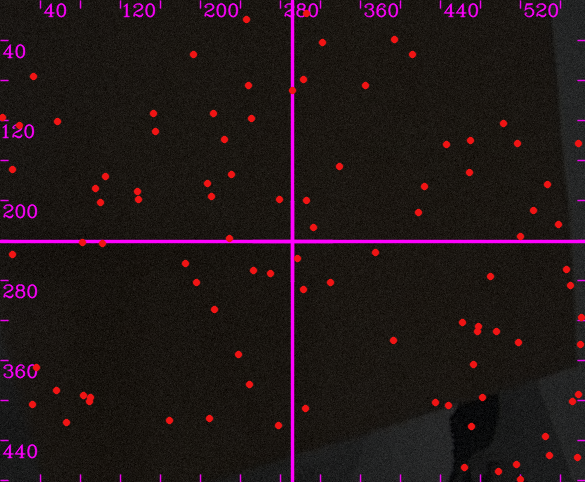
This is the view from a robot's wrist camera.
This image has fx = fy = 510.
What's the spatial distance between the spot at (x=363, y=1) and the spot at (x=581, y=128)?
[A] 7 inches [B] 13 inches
[A]
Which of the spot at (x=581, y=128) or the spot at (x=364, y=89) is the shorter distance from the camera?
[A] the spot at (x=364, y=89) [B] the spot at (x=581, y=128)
[A]
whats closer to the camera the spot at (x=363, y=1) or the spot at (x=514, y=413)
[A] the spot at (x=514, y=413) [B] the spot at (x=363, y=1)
[B]
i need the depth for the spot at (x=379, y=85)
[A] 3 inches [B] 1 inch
[A]
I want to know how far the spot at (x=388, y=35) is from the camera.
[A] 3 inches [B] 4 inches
[A]
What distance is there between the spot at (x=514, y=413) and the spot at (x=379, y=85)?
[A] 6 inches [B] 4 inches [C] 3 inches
[C]
